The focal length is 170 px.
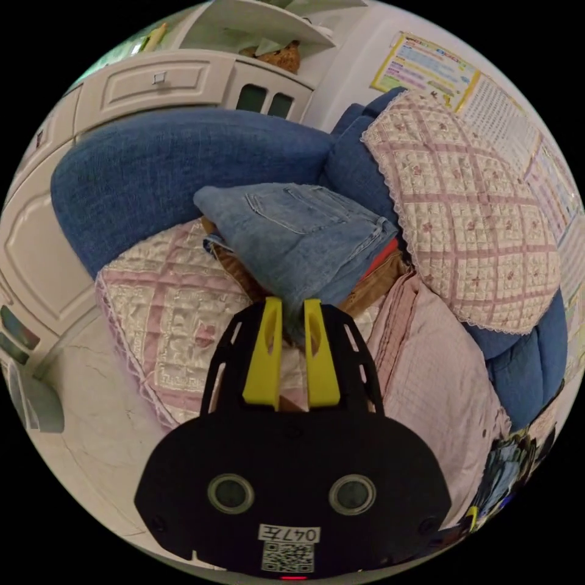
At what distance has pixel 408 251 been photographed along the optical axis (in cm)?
49.2

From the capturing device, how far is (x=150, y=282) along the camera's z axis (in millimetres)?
235

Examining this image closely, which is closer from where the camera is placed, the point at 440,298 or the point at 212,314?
the point at 212,314

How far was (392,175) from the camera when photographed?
1.369ft

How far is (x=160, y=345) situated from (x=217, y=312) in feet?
0.347

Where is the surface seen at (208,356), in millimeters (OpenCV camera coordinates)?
(-125, 84, 220)

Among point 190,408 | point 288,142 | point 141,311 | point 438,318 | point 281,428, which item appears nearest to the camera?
point 281,428

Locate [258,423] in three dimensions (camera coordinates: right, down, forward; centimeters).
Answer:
(-1.3, 4.2, 4.8)

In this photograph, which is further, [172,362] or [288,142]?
[288,142]

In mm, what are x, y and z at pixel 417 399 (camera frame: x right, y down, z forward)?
(268, 221, 279)

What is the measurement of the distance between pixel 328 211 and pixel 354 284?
0.182 m

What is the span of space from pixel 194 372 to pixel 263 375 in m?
0.199

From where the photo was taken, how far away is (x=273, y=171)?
0.403m

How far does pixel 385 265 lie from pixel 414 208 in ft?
0.760

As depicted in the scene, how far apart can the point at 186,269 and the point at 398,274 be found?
1.776 feet

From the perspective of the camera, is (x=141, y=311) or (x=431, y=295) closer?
(x=141, y=311)

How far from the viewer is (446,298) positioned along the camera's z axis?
1.585ft

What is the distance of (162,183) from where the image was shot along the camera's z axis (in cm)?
21.9

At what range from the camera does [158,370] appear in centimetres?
19.1

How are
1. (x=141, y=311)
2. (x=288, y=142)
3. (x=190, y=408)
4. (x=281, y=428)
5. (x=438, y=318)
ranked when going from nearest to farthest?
(x=281, y=428) → (x=190, y=408) → (x=141, y=311) → (x=288, y=142) → (x=438, y=318)

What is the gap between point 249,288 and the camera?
0.908 feet

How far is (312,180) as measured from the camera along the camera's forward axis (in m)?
0.551

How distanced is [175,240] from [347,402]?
1.253 ft
